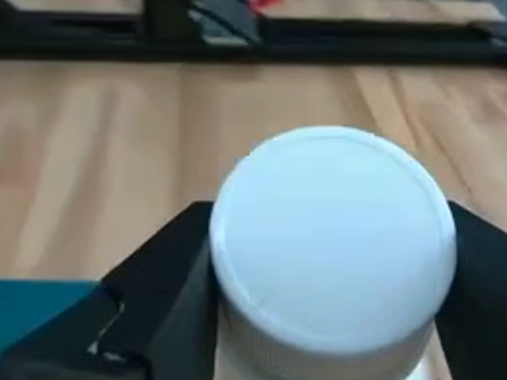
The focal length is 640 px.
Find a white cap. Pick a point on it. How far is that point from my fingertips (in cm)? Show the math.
Where the fingertips would meet: at (337, 237), depth ≈ 10.9 cm
White cap: at (330, 236), depth ≈ 8.9 cm
Forward = object depth - fingertip depth = 8.9 - 10.9 = -2.0 cm
Right of the fingertips ≈ -0.3 cm
Down from the fingertips ≈ -0.3 cm
Total distance = √(forward² + right² + down²) = √((-2.0)² + (-0.3)² + (-0.3)²) = 2.0 cm
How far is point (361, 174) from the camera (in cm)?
9.5
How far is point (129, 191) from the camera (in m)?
0.443
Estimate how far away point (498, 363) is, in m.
0.078
